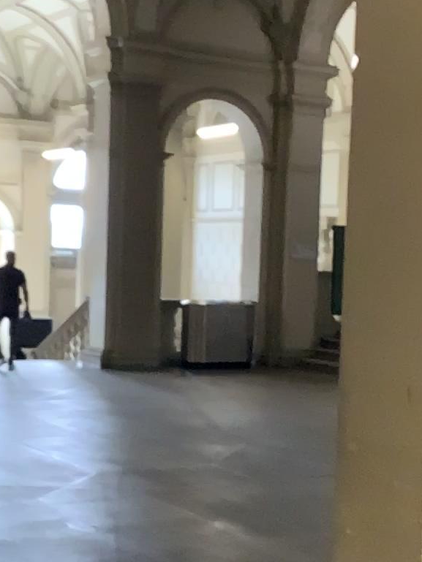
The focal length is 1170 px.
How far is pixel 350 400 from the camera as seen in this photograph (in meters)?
4.70

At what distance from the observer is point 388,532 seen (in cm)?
453

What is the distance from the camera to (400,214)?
14.7 feet

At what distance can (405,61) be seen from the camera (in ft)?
14.6
